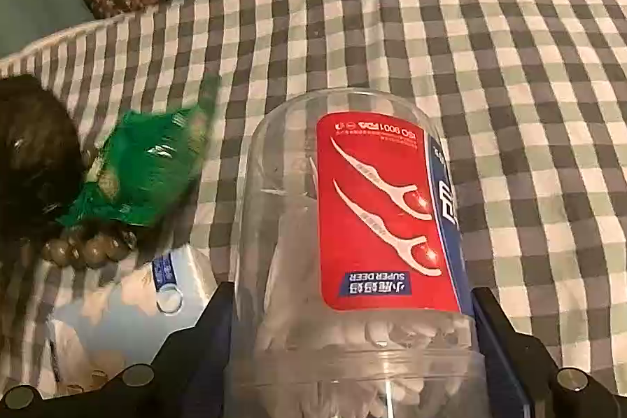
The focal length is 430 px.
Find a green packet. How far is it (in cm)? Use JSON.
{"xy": [148, 163], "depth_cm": 14.4}
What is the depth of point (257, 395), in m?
0.08
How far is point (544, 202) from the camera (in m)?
0.13
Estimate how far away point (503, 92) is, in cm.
15.8
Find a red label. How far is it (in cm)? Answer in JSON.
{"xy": [377, 227], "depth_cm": 9.7}
